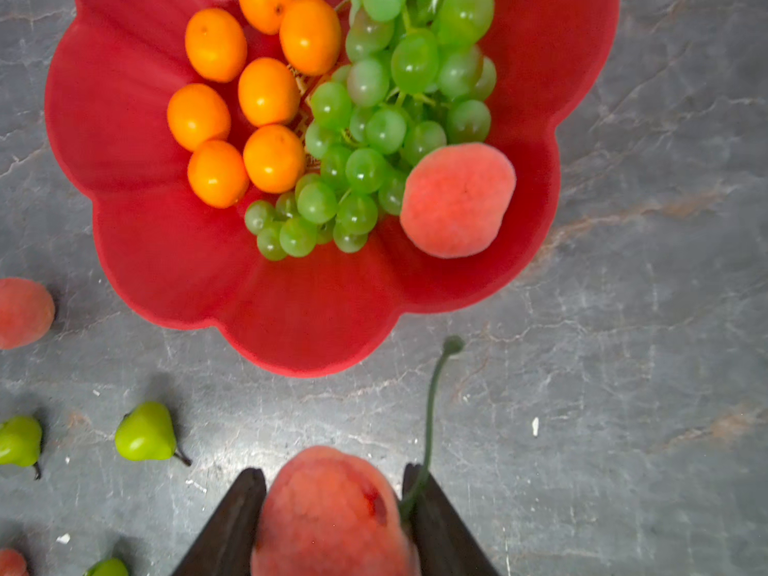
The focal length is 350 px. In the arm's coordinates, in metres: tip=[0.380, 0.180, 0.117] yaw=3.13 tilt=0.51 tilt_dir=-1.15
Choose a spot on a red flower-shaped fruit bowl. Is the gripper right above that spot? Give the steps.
Red flower-shaped fruit bowl: pixel (116, 113)
Where the gripper would land: (328, 484)
Gap right in the picture ≈ -0.137 m
Gap up in the picture ≈ 0.140 m
Picture right, in the arm's axes = (cos(yaw), sin(yaw)) = (cos(3.13), sin(3.13)) = (-1.000, 0.012)
Picture up, in the arm's axes = (-sin(yaw), cos(yaw)) = (-0.012, -1.000)
Move = gap right × picture right + gap up × picture up = -0.137 × (-1.000, 0.012) + 0.140 × (-0.012, -1.000) = (0.135, -0.142) m
Goal = tip + move = (0.380, 0.180) + (0.135, -0.142) = (0.515, 0.038) m
Distance to move = √(0.135² + (-0.142)²) = 0.196 m
Lined up (within 0.02 m)? 0.196 ≥ 0.02, so no
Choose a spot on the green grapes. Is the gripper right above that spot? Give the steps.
Green grapes: pixel (384, 101)
Where the gripper would land: (328, 484)
Gap right in the picture ≈ 0.010 m
Gap up in the picture ≈ 0.130 m
Picture right, in the arm's axes = (cos(yaw), sin(yaw)) = (cos(3.13), sin(3.13)) = (-1.000, 0.012)
Picture up, in the arm's axes = (-sin(yaw), cos(yaw)) = (-0.012, -1.000)
Move = gap right × picture right + gap up × picture up = 0.010 × (-1.000, 0.012) + 0.130 × (-0.012, -1.000) = (-0.012, -0.130) m
Goal = tip + move = (0.380, 0.180) + (-0.012, -0.130) = (0.368, 0.050) m
Distance to move = √((-0.012)² + (-0.130)²) = 0.131 m
Lined up (within 0.02 m)? 0.131 ≥ 0.02, so no
